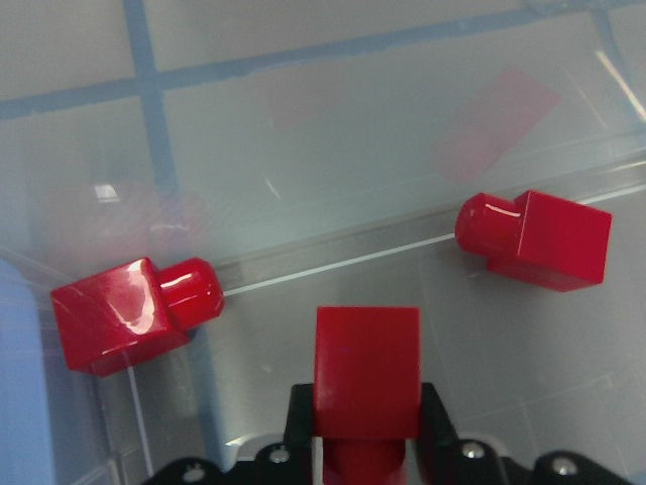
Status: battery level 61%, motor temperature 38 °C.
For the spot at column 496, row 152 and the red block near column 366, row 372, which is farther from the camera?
The spot at column 496, row 152
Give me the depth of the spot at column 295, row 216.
223 mm
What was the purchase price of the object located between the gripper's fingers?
The purchase price cannot be determined from the photo.
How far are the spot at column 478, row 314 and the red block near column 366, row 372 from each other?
99 mm
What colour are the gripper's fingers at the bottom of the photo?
The gripper's fingers are black.
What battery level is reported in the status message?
The reported battery level is 61%.
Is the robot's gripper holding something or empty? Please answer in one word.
Holding
